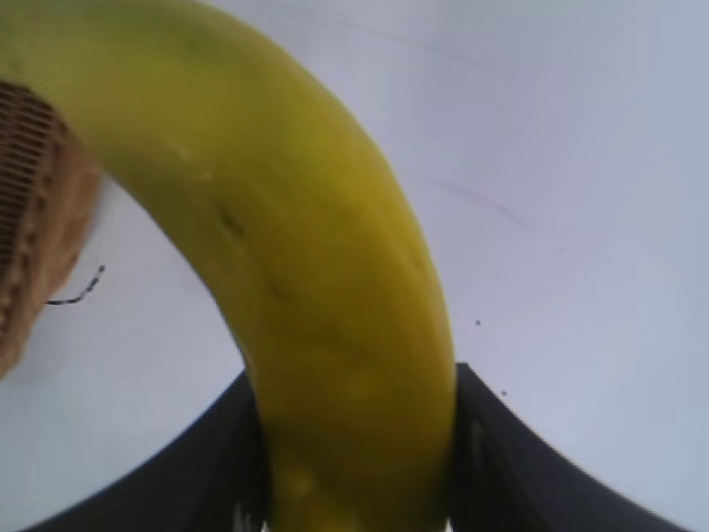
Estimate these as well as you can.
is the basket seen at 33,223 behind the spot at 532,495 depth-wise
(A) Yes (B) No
(A) Yes
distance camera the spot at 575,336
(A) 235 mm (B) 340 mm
(B) 340 mm
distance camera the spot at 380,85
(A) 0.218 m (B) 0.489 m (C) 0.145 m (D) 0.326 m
(D) 0.326 m
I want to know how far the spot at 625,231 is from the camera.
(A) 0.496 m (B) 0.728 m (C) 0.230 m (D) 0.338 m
(D) 0.338 m
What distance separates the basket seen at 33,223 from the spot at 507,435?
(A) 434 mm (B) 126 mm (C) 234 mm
(C) 234 mm
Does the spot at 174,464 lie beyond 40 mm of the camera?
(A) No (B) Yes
(B) Yes
